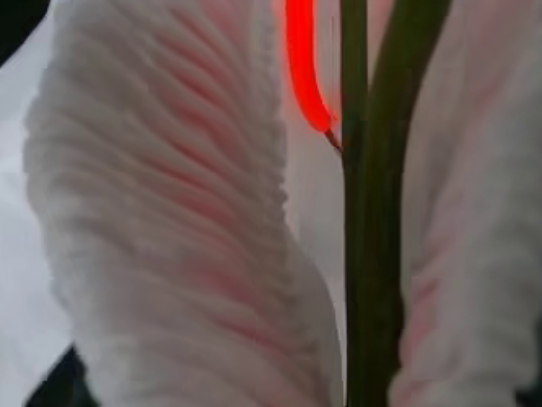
how far is the spot at column 484, row 271 from the spot at column 161, row 378 in real life
A. 3.2 inches
B. 2.2 inches
C. 1.5 inches
D. 4.6 inches
Answer: C. 1.5 inches
Tell me if the spot at column 484, row 271 is nearer to the camera than 6 inches.
A. No
B. Yes
Answer: B. Yes
Tell me the distance from the viewpoint to the spot at column 541, row 148.
A. 1.9 inches
B. 2.9 inches
Answer: B. 2.9 inches
Find the real distance, not the image one, between the spot at column 541, row 148 and the spot at column 461, row 324.
A. 0.9 inches
B. 0.2 inches
C. 0.4 inches
Answer: A. 0.9 inches
From where this photo was taken, how far away is the spot at column 437, row 378?
A. 2.9 inches
B. 0.6 inches
C. 1.4 inches
D. 6.2 inches
Answer: A. 2.9 inches
